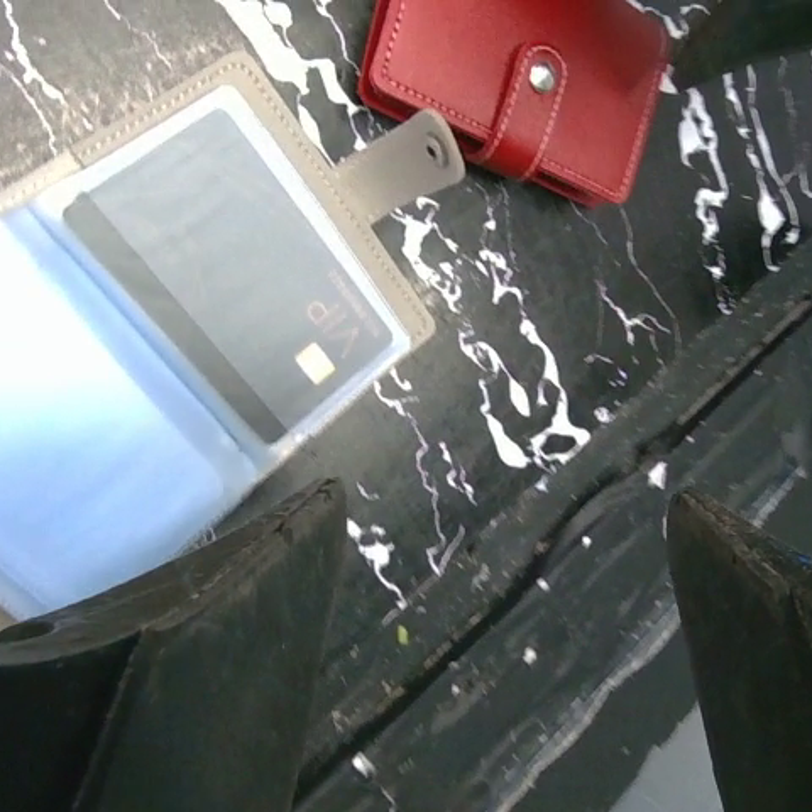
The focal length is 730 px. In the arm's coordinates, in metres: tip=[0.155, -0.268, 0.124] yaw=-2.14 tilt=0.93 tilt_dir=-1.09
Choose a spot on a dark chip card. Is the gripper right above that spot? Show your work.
Dark chip card: at (202, 235)
Spot straight below the gripper: (320, 435)
Gap right in the image ≈ -0.037 m
Gap up in the image ≈ 0.061 m
Image right, in the arm's axes = (cos(yaw), sin(yaw)) = (cos(-2.14), sin(-2.14)) = (-0.539, -0.842)
Image up, in the arm's axes = (-sin(yaw), cos(yaw)) = (0.842, -0.539)
Move = gap right × image right + gap up × image up = -0.037 × (-0.539, -0.842) + 0.061 × (0.842, -0.539) = (0.071, -0.002) m
Goal = tip + move = (0.155, -0.268) + (0.071, -0.002) = (0.226, -0.270) m
Distance to move = √(0.071² + (-0.002)²) = 0.071 m
Lined up (within 0.02 m)? 0.071 ≥ 0.02, so no
